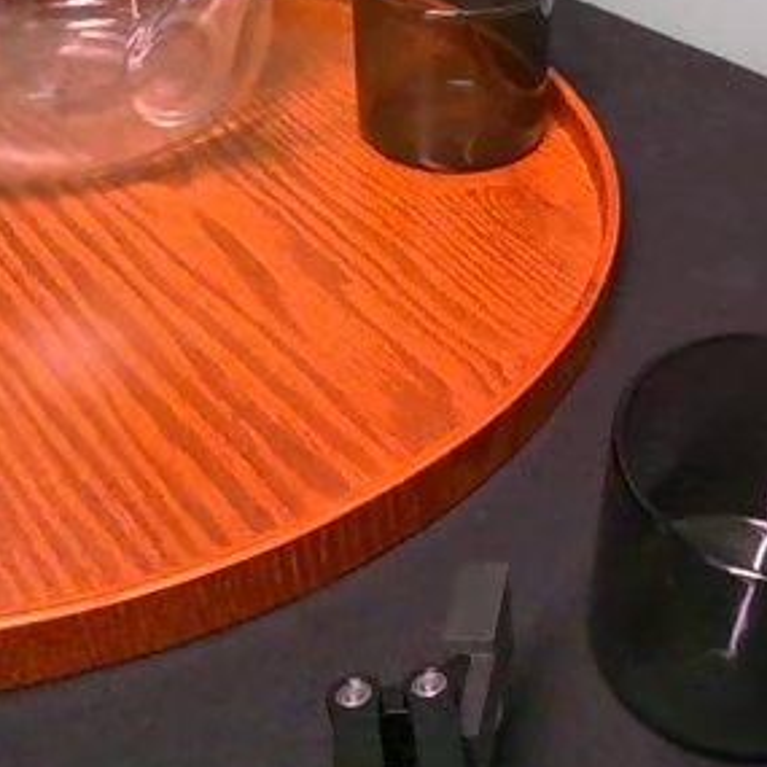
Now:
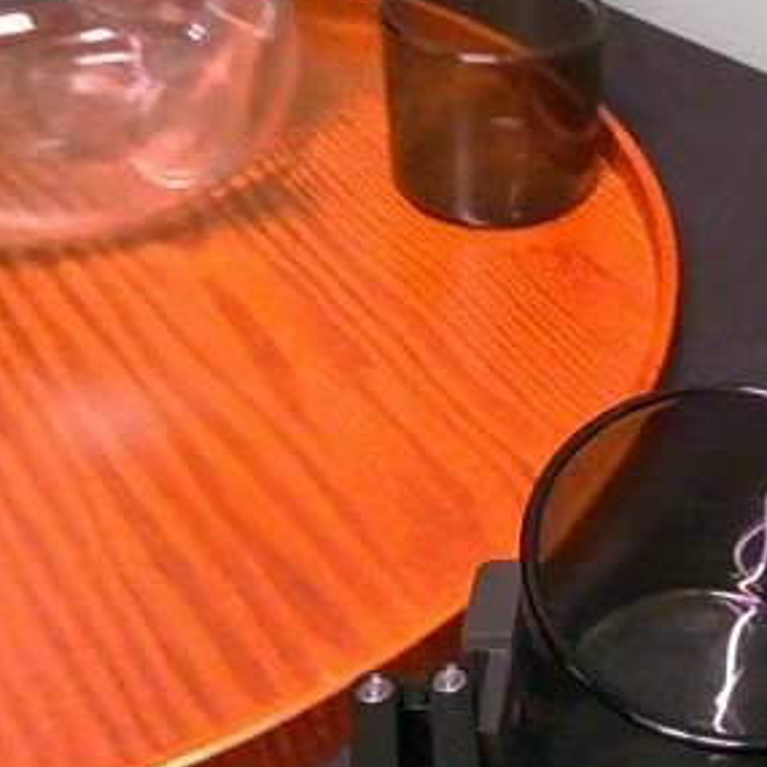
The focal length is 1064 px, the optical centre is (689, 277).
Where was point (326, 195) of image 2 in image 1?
[300, 144]
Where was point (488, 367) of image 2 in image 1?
[453, 283]
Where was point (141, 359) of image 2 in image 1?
[139, 275]
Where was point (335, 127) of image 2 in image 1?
[303, 87]
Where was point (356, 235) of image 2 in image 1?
[328, 177]
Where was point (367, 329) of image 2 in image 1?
[342, 253]
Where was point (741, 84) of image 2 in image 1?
[674, 57]
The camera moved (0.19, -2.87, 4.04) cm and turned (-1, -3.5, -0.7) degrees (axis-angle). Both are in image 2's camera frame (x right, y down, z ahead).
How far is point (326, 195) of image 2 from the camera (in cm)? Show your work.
Match in image 1: (300, 144)
Lens distortion: small
Without the rotation = (300, 144) rotated by (1, 3.5, 0.7) degrees = (373, 124)
Shift in y = 124 - 195 = -71 px
Pixels from centre = 124 - 277 = -153 px
Depth = (focal length * move down - pixels from centre * move ahead) / shift = (1064 * (-2.87) - (-153) * 4.04) / (-71) = (-3053.68 - (-618.12)) / (-71) = -2435.56 / (-71) = 34.3 cm
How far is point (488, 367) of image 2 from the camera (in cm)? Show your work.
Match in image 1: (453, 283)
Lens distortion: small
Without the rotation = (453, 283) rotated by (1, 3.5, 0.7) degrees = (520, 262)
Shift in y = 262 - 367 = -105 px
Pixels from centre = 262 - 277 = -15 px
Depth = (focal length * move down - pixels from centre * move ahead) / shift = (1064 * (-2.87) - (-15) * 4.04) / (-105) = (-3053.68 - (-60.6)) / (-105) = -2993.08 / (-105) = 28.5 cm
